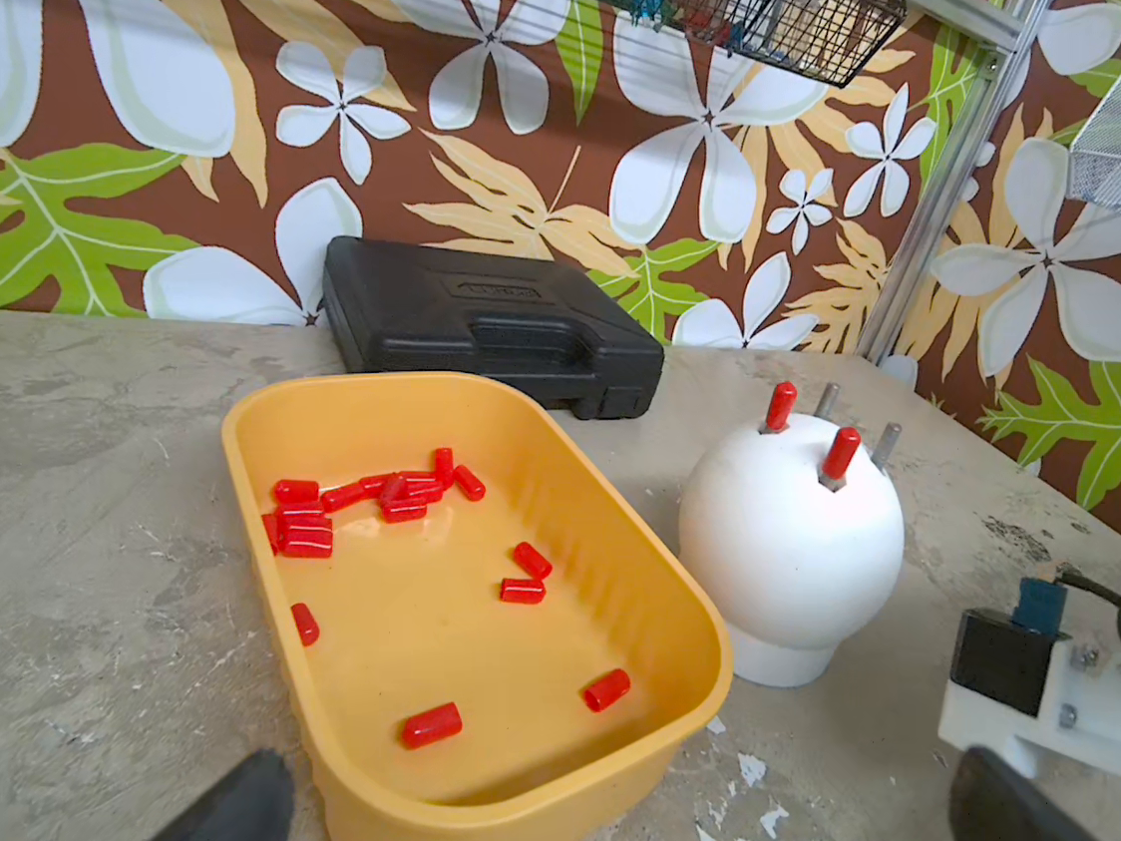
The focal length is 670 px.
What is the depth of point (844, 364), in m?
0.852
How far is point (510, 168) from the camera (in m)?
0.599
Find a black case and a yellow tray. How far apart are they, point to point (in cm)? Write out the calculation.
Black case: at (518, 322), depth ≈ 50.3 cm
Yellow tray: at (458, 812), depth ≈ 18.8 cm
Difference across the image ≈ 17.0 cm
Depth difference = 50.3 - 18.8 = 31.5 cm
Straight-line distance = √(difference across the image² + depth difference²) = √(17.0² + 31.5²) = 35.8 cm
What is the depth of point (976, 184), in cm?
84.9
